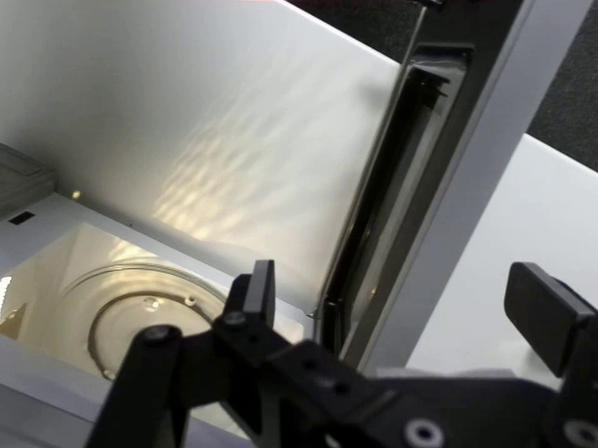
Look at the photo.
The camera sees pixel x=583, y=183 at a depth of 46cm.
The distance between the lens and pixel x=26, y=374 is 30cm.
Pixel x=327, y=56 has a depth from the camera of 43cm.
Seen from the camera, pixel x=347, y=22 lies at a depth of 127cm.
